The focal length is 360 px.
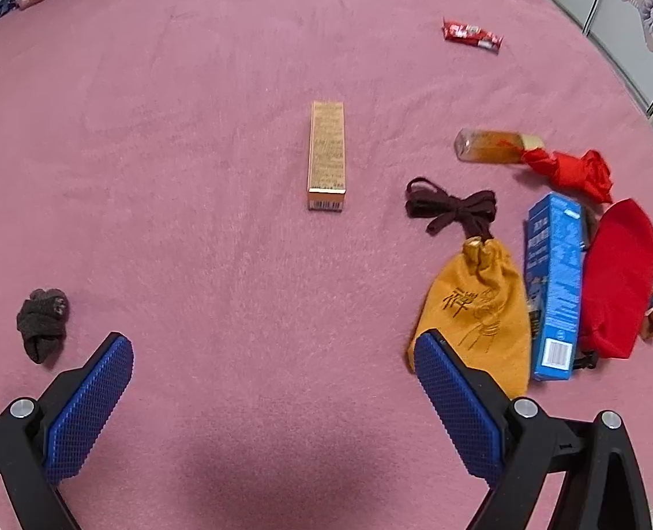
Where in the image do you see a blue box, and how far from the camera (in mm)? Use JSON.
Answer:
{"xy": [555, 286], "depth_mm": 272}

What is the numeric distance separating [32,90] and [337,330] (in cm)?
73.6

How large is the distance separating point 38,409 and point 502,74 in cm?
61.1

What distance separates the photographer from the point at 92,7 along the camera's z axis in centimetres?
59.2

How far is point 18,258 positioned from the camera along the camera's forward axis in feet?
1.082

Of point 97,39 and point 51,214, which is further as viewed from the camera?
point 97,39

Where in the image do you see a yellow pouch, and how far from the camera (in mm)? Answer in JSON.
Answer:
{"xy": [477, 309], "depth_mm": 285}

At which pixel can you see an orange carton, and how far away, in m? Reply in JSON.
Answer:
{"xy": [325, 155], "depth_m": 0.343}

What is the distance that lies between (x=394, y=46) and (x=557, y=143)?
0.280 meters

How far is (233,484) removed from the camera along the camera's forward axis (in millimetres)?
259

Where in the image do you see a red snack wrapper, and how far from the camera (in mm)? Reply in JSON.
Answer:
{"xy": [471, 36], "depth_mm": 451}

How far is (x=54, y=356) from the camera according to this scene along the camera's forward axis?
0.290m

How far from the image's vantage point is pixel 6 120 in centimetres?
43.6

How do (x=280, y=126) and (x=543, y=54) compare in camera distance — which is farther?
(x=543, y=54)

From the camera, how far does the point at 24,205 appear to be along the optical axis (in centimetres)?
36.0

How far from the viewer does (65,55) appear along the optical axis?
1.651 ft

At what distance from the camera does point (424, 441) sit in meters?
0.276

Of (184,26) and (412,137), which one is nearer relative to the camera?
(412,137)

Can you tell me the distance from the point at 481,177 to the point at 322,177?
189 millimetres

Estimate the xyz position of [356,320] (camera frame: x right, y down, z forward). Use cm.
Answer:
(2.8, 5.0, 31.5)

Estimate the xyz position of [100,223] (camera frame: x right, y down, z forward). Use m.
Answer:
(-0.262, -0.045, 0.349)

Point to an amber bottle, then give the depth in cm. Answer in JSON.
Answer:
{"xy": [491, 146], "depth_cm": 36.2}

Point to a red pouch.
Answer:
(618, 277)
